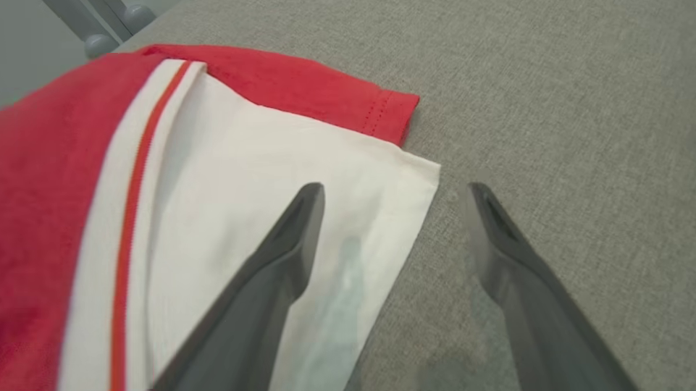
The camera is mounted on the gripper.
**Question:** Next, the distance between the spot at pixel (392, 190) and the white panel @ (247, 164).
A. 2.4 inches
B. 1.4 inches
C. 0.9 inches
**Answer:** A. 2.4 inches

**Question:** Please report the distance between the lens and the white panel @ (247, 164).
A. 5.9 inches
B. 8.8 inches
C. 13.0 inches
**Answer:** A. 5.9 inches

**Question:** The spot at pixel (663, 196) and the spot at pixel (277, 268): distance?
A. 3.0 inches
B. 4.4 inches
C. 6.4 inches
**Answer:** C. 6.4 inches

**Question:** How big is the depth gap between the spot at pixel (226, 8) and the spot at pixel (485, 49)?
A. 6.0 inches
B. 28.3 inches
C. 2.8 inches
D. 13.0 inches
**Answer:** C. 2.8 inches

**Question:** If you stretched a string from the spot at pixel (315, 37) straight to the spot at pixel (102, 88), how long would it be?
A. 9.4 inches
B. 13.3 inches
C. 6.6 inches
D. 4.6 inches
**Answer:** D. 4.6 inches

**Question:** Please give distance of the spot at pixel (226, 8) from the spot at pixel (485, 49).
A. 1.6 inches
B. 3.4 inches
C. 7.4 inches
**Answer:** C. 7.4 inches

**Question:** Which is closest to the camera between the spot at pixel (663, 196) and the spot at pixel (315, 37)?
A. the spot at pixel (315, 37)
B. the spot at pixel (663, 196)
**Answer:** B. the spot at pixel (663, 196)

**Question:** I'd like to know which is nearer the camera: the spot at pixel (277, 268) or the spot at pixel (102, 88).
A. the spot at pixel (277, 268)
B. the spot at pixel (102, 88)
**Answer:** A. the spot at pixel (277, 268)

